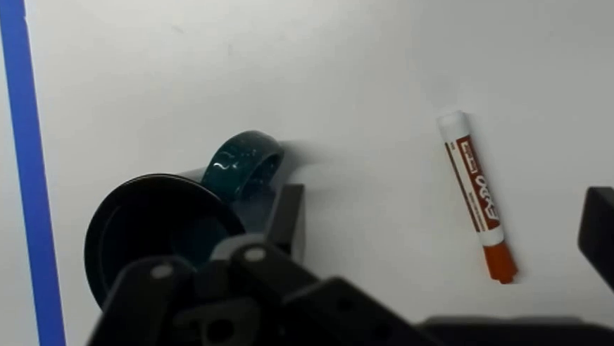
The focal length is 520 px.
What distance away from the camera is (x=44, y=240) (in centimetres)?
43.2

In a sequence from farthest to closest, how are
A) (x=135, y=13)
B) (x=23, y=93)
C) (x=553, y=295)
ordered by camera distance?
(x=23, y=93), (x=135, y=13), (x=553, y=295)

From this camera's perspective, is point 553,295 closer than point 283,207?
No

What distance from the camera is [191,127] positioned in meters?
0.391

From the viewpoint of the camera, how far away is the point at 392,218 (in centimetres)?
36.5

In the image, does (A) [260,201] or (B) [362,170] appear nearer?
(A) [260,201]

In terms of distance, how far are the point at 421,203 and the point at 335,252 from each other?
7.2cm

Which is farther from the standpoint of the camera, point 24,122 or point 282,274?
point 24,122

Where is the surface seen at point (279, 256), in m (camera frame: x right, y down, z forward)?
(-0.006, 0.018, 0.117)

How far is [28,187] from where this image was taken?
43.0cm

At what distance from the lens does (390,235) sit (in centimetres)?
36.7

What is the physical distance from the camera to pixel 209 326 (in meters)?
0.116

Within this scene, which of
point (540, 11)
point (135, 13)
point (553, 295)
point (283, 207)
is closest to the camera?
point (283, 207)

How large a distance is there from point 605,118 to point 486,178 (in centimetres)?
8.6

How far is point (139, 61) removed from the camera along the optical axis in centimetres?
39.4

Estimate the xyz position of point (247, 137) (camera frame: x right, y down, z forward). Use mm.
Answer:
(-36, -22, 319)

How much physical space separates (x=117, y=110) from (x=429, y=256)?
25.7cm

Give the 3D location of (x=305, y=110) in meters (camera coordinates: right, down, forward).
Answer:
(0.000, -0.045, 0.369)

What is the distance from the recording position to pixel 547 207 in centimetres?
34.0

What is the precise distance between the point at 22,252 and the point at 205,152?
0.585 feet

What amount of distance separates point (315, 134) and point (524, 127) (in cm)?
14.4

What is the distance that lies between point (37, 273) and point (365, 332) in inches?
16.59

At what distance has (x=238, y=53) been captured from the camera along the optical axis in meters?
0.375
